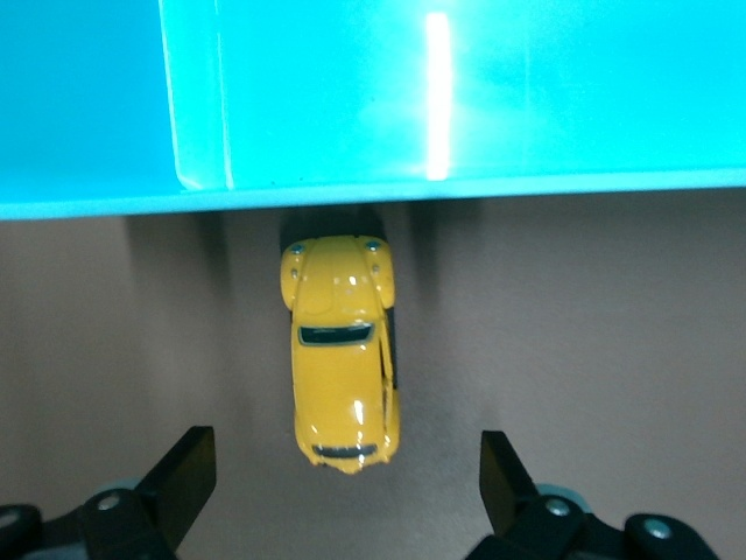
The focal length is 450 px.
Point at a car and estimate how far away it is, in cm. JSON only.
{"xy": [338, 277], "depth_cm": 18.6}
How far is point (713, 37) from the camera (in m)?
0.19
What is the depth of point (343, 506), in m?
0.23
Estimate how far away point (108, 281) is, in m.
0.21
